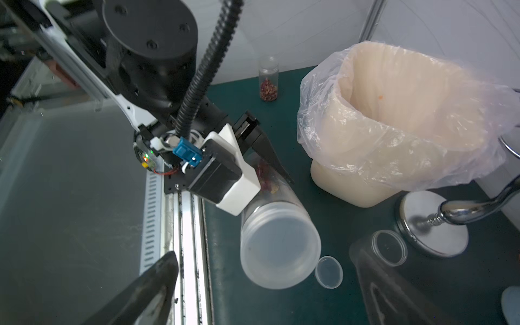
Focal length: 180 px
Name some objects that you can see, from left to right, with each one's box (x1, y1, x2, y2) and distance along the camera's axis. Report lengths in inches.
clear empty container: [240, 154, 321, 289], 4.7 in
small glass jar: [258, 56, 279, 102], 22.4 in
clear plastic bag: [297, 41, 520, 191], 16.8 in
clear empty container: [315, 256, 343, 289], 15.3 in
clear empty container: [349, 230, 408, 267], 12.8 in

